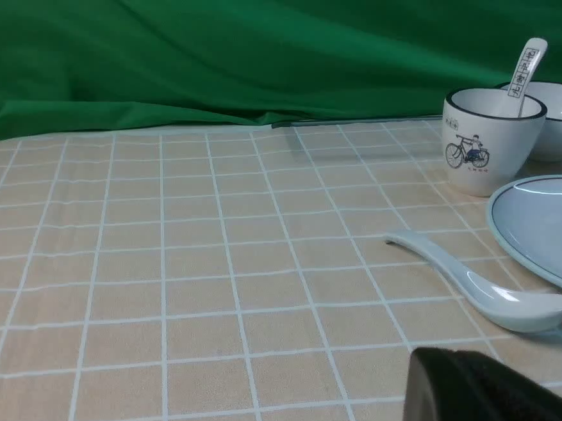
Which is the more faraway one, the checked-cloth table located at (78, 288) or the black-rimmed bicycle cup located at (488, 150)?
The black-rimmed bicycle cup
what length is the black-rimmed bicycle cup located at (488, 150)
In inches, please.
About 3.7 inches
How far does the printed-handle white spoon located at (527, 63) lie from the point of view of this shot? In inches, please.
About 18.8 inches
